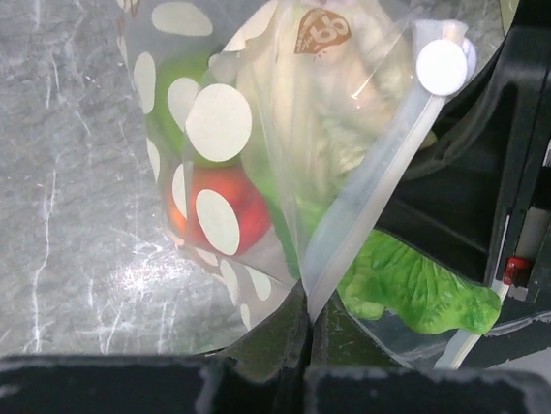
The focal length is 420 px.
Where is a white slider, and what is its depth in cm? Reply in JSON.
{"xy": [442, 66], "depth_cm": 11.8}
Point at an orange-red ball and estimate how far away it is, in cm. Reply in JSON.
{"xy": [218, 207], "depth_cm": 17.6}
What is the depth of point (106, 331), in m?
0.39
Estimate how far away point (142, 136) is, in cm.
34.5
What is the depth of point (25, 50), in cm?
30.9
